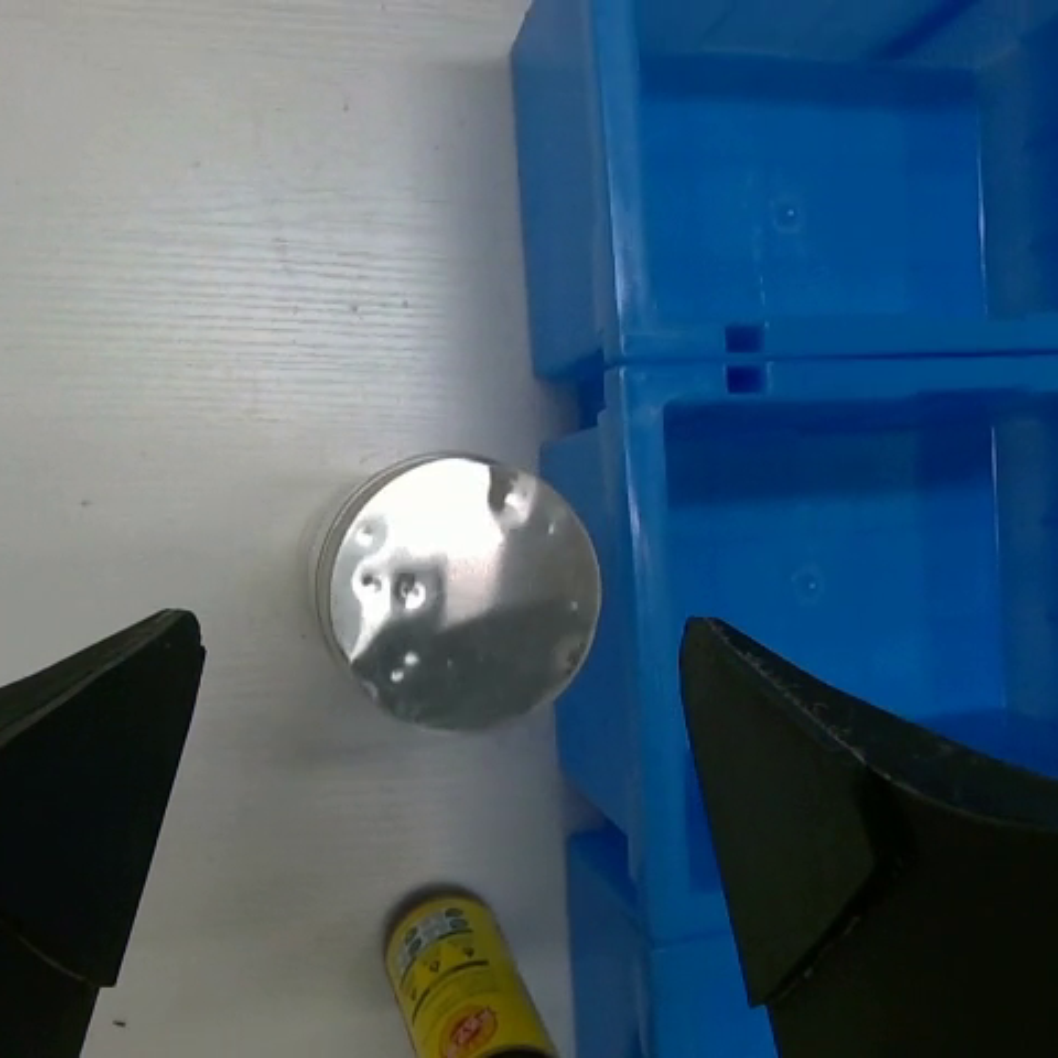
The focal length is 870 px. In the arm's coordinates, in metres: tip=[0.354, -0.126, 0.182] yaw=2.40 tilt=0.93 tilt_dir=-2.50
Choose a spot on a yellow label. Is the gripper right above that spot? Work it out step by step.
Yellow label: pixel (463, 999)
Spot straight below the gripper: (410, 623)
Offset right in the image ~ 0.030 m
Offset up in the image ~ -0.117 m
Image right, in the arm's axes = (cos(yaw), sin(yaw)) = (cos(2.40), sin(2.40)) = (-0.737, 0.675)
Image up, in the arm's axes = (-sin(yaw), cos(yaw)) = (-0.675, -0.737)
Move = offset right * image right + offset up * image up = 0.030 * (-0.737, 0.675) + (-0.117) * (-0.675, -0.737) = (0.057, 0.106) m
New position = tip + move = (0.354, -0.126) + (0.057, 0.106) = (0.411, -0.020) m
Length of the move = sqrt(0.057**2 + 0.106**2) = 0.120 m
Lined up (within 0.02 m)? 0.120 >= 0.02, so no
